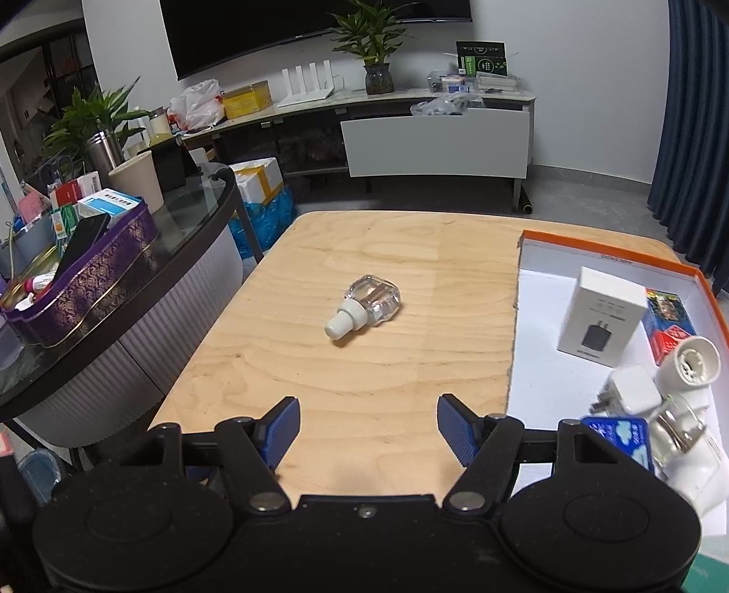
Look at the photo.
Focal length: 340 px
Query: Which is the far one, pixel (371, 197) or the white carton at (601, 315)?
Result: Pixel (371, 197) is further away.
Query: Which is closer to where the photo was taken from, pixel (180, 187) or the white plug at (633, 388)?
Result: The white plug at (633, 388) is closer.
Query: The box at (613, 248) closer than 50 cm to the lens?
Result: yes
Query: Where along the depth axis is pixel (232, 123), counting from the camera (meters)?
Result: 1.206 m, roughly.
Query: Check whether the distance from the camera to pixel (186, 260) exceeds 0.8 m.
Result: no
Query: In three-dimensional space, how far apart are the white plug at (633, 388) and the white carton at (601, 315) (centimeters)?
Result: Best guess: 6.3 cm.
